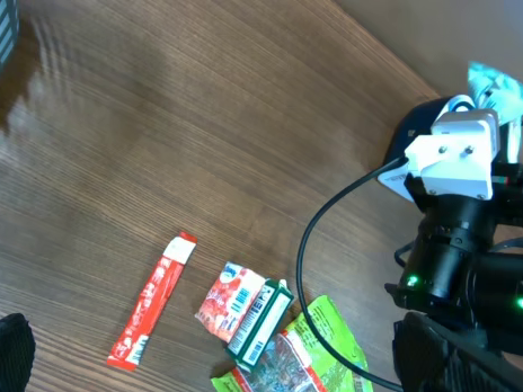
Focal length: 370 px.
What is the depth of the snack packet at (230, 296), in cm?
37.0
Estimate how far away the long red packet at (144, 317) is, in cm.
38.0
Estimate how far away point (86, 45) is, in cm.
36.9
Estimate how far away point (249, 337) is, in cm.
39.6
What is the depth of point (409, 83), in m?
0.516
